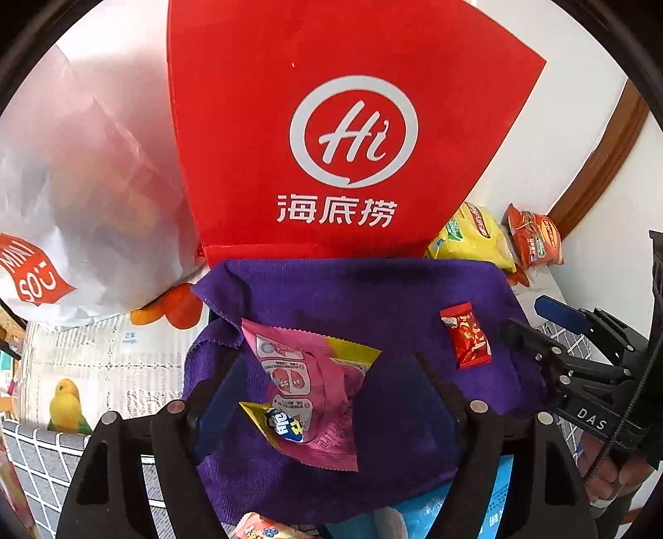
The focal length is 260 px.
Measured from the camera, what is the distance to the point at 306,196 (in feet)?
0.579

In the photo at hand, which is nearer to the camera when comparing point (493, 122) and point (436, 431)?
point (436, 431)

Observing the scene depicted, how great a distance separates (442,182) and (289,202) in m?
0.121

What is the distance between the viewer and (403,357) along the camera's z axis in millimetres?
223

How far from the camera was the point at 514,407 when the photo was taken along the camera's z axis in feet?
0.667

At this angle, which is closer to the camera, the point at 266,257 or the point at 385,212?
the point at 385,212

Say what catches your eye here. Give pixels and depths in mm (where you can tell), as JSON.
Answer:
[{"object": "white Miniso bag", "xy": [75, 187]}, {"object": "purple cloth", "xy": [373, 290], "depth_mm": 254}]

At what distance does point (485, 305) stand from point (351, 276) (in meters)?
0.171

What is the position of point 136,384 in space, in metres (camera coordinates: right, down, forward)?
(-0.167, 0.084, 0.166)

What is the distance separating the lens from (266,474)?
0.139 m

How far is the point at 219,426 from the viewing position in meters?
0.077

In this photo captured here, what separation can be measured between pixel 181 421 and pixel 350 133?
0.167m

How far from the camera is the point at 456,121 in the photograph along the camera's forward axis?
128 mm

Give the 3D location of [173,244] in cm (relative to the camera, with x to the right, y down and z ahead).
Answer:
(-13.8, -3.9, 19.7)

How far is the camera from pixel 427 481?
13.8 cm

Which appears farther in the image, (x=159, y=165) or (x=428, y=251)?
(x=428, y=251)

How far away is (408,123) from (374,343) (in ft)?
0.599

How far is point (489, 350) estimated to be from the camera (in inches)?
9.09
